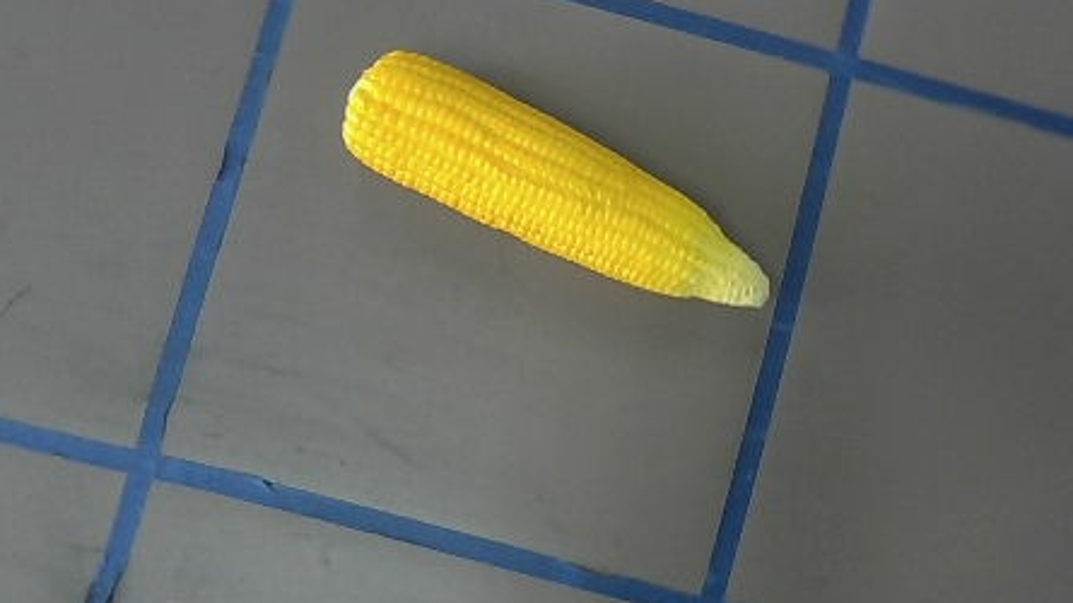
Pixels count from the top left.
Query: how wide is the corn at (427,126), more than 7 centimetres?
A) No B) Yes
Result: A) No
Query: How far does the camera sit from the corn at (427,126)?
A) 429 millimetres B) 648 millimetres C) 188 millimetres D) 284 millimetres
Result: A) 429 millimetres
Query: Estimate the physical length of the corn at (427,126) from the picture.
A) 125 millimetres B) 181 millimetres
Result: B) 181 millimetres
